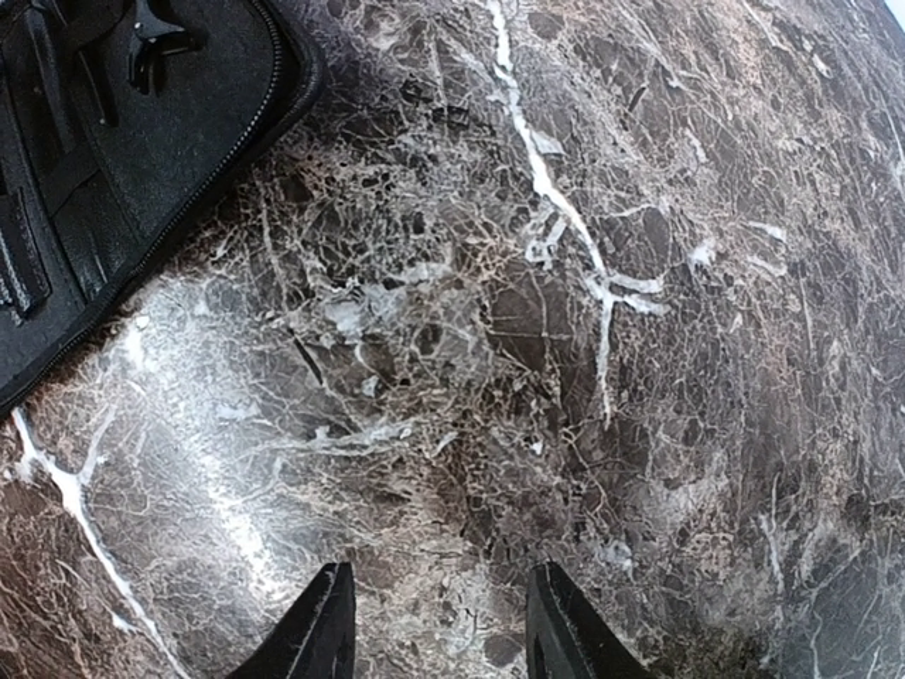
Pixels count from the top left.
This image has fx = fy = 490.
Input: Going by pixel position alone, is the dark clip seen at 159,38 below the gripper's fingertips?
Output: No.
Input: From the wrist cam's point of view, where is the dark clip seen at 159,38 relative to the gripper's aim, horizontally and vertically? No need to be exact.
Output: Left 93 mm; up 125 mm.
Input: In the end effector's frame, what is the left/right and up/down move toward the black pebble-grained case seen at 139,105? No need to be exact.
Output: Left 107 mm; up 104 mm.
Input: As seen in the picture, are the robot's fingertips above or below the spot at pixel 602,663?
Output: Above.
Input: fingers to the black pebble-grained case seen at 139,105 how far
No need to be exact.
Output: 178 mm.
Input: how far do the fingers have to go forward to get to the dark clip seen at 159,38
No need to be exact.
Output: 89 mm.
